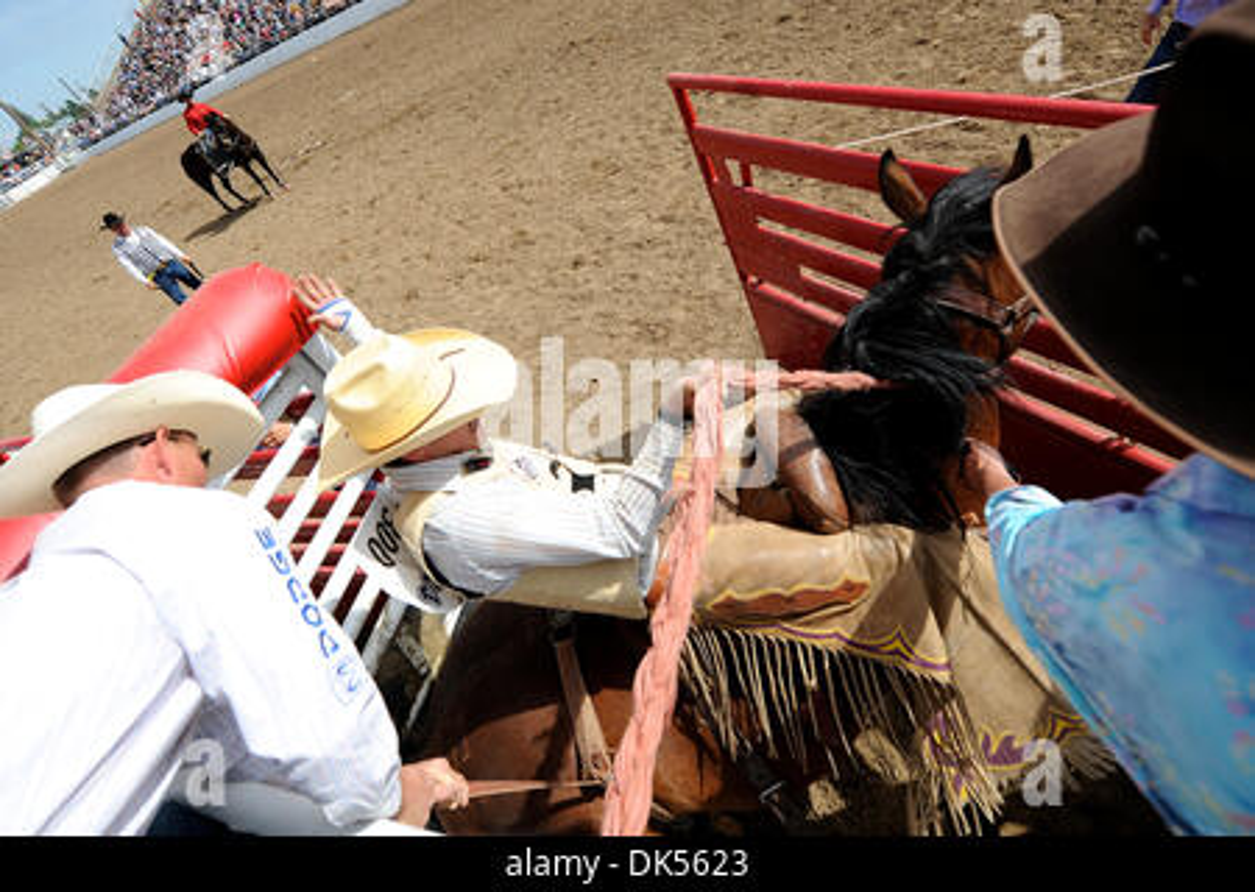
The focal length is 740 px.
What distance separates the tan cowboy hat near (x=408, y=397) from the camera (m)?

1.338 m

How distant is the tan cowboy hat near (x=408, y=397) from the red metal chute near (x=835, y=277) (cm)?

119.8 cm

